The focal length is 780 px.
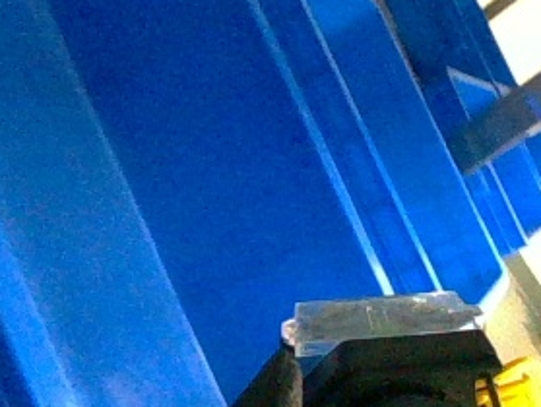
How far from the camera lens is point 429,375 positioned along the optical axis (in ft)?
0.36

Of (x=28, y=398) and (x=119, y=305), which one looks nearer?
(x=28, y=398)

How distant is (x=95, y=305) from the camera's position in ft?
1.80

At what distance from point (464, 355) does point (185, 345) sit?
0.51 m

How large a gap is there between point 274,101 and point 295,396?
1.653 ft

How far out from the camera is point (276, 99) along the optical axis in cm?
58.2

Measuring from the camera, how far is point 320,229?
576 mm

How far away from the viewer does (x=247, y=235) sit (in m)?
0.60

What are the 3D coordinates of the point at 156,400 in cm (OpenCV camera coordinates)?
(-7.9, 13.8, 55.3)

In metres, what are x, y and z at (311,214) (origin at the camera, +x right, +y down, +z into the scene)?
(0.031, 0.008, 0.577)

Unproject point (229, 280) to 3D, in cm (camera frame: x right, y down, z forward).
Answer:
(-3.0, 5.9, 60.5)

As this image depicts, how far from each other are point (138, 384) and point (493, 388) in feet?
1.51

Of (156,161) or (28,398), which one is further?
(156,161)

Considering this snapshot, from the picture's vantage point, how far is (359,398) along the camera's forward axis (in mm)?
104

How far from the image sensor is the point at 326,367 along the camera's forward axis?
10.7 centimetres

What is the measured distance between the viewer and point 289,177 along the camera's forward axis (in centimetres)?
58.1

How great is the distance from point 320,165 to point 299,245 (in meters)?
0.06

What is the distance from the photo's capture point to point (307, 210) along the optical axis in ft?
1.90

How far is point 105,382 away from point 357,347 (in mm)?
442

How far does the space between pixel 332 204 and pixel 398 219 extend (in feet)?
0.51
